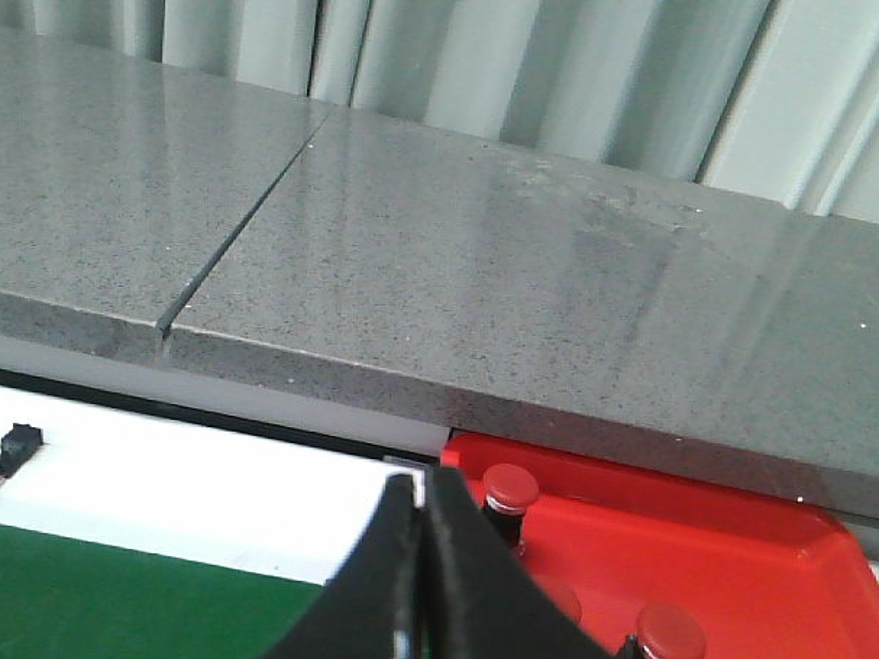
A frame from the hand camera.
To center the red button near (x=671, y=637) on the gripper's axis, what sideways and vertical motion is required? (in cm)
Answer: Right 13.4 cm, then down 22.5 cm
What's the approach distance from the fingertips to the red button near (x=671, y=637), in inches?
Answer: Around 8.4 in
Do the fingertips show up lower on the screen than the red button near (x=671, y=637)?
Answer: No
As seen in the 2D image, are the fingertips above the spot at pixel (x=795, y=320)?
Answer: No
